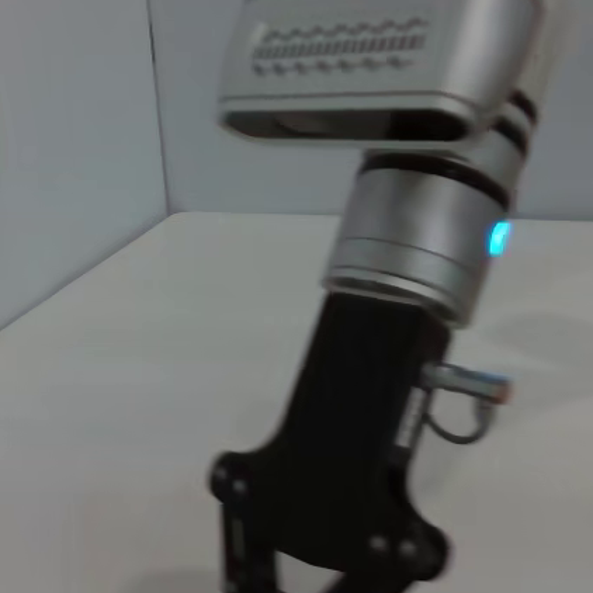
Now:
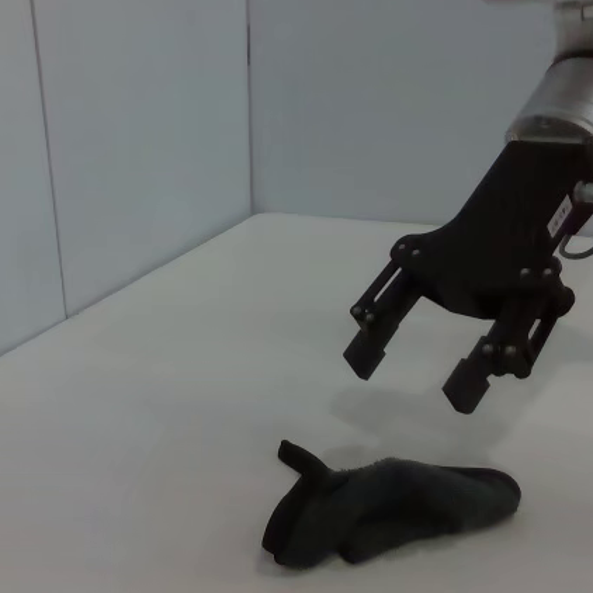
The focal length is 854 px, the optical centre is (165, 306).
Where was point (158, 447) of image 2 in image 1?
[88, 476]
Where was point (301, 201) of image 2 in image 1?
[216, 199]
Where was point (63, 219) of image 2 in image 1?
out of view
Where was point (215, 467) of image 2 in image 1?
[149, 493]
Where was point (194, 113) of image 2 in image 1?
[102, 116]
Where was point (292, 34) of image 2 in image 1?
[196, 30]
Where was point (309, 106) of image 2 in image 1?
[218, 102]
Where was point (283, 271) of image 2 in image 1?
[203, 274]
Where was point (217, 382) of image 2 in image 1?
[145, 399]
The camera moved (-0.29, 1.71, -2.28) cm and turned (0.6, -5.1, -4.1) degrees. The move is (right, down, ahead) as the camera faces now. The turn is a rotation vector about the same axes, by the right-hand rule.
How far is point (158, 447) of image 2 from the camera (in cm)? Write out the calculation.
In image 1: (88, 476)
Lens distortion: small
Corrected for the turn = (88, 476) rotated by (-0.6, 5.1, 4.1) degrees = (152, 481)
Disparity in y = 481 - 447 = 34 px
Pixels from centre = 481 - 306 = 175 px
Depth = (focal length * move down - pixels from centre * move ahead) / disparity = (854 * 1.71 - 175 * (-2.28)) / 34 = (1460.34 - (-399)) / 34 = 1859.34 / 34 = 54.7 cm
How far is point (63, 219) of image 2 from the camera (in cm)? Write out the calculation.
In image 1: out of view, so can't triangulate
Depth ≈ 74.8 cm
